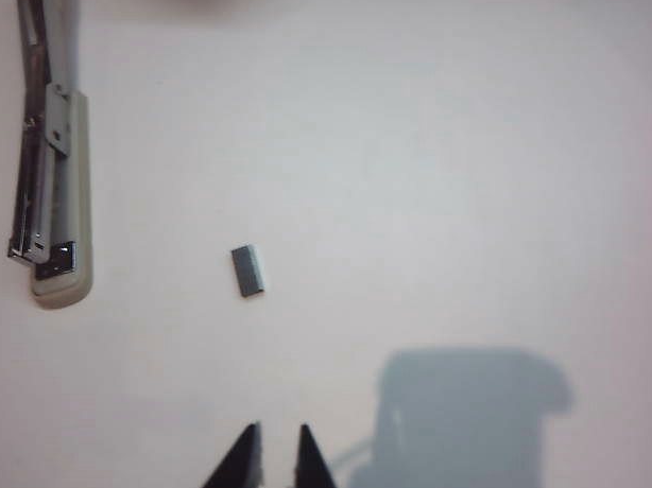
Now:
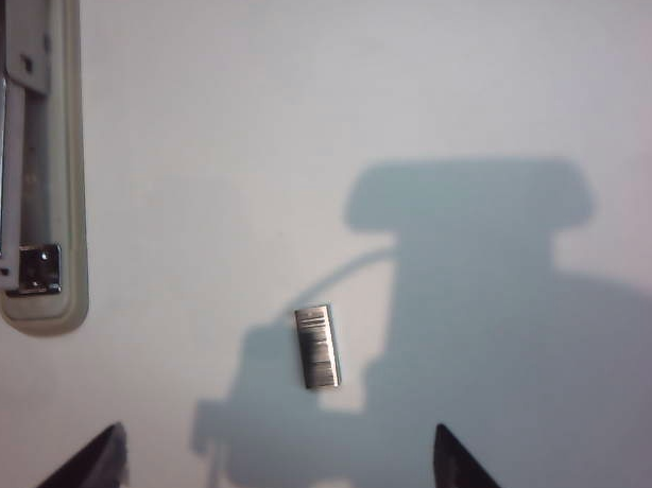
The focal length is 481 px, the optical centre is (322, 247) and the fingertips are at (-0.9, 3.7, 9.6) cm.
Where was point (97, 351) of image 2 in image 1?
[97, 310]
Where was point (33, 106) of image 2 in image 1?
[59, 163]
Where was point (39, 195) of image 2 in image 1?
[61, 214]
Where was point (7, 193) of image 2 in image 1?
[44, 204]
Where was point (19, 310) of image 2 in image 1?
[43, 287]
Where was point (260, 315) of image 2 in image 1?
[208, 258]
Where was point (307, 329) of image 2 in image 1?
[239, 259]
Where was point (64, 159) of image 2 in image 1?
[78, 191]
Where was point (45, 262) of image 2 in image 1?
[64, 254]
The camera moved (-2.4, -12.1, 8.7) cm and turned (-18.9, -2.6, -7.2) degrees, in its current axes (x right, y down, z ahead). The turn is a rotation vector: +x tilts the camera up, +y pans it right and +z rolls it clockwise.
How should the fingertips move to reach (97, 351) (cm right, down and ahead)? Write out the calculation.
In image 1: (97, 310)
Lens distortion: small
Corrected for the turn = (97, 310) rotated by (18.9, 2.6, 7.2) degrees = (123, 123)
Parallax in y = 123 − 351 = -228 px
Pixels from centre = 123 − 247 = -124 px
Depth = (focal length × move down − pixels from centre × move ahead) ÷ parallax = (481 × (-12.1) − (-124) × 8.7) ÷ (-228) = (-5820.1 − (-1078.8)) ÷ (-228) = -4741.3 ÷ (-228) = 20.8 cm
Right of the camera = (x − centre x) × depth ÷ focal length = (97 − 322) × 20.8 ÷ 481 = -9.7 cm
Down from the camera = (y − centre y) × depth ÷ focal length = (351 − 247) × 20.8 ÷ 481 = 4.5 cm
Offset = (right, down, depth) − fingertips = (-9.7, 4.5, 20.8) − (-0.9, 3.7, 9.6) = (-8.8, 0.8, 11.2) cm
Between the fingers? no
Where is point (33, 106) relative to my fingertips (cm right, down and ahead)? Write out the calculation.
In image 1: (59, 163)
Lens distortion: small
Corrected for the turn = (59, 163) rotated by (18.9, 2.6, 7.2) degrees = (78, -49)
Parallax in y = -49 − 106 = -155 px
Pixels from centre = -49 − 247 = -296 px
Depth = (focal length × move down − pixels from centre × move ahead) ÷ parallax = (481 × (-12.1) − (-296) × 8.7) ÷ (-155) = (-5820.1 − (-2575.2)) ÷ (-155) = -3244.9 ÷ (-155) = 20.9 cm
Right of the camera = (x − centre x) × depth ÷ focal length = (33 − 322) × 20.9 ÷ 481 = -12.6 cm
Down from the camera = (y − centre y) × depth ÷ focal length = (106 − 247) × 20.9 ÷ 481 = -6.1 cm
Offset = (right, down, depth) − fingertips = (-12.6, -6.1, 20.9) − (-0.9, 3.7, 9.6) = (-11.7, -9.8, 11.3) cm
Between the fingers? no
